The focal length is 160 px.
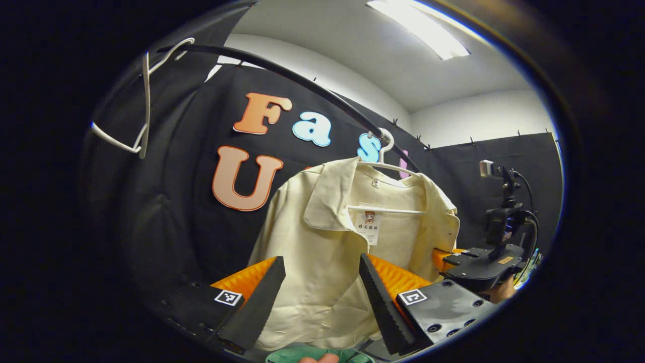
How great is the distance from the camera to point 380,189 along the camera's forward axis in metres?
0.298

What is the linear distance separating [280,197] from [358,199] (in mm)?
140

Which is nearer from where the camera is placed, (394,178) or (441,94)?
(394,178)

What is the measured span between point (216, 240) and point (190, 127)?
66.1cm

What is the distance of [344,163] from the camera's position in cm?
29.3

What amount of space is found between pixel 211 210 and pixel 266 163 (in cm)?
36.4

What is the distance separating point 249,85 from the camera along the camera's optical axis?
2.419 feet

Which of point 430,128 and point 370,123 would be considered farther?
point 430,128

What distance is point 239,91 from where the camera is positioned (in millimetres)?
710

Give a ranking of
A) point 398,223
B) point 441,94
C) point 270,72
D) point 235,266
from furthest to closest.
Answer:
point 441,94 → point 270,72 → point 235,266 → point 398,223

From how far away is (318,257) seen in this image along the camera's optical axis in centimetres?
23.7

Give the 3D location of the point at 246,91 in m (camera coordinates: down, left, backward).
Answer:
(-0.614, 0.447, -0.729)

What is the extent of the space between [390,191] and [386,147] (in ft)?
0.335

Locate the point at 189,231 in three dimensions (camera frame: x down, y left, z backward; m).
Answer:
(0.268, 0.647, -0.553)

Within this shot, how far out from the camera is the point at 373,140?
99.3 centimetres

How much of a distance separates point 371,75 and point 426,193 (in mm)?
2483

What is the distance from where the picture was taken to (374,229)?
27.0cm

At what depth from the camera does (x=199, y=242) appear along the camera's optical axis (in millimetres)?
559

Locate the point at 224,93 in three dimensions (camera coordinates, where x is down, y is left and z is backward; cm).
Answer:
(-59.9, 57.2, -67.1)

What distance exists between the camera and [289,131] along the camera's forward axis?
2.603ft

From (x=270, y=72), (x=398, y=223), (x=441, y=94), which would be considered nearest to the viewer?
(x=398, y=223)

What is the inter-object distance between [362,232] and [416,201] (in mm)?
134
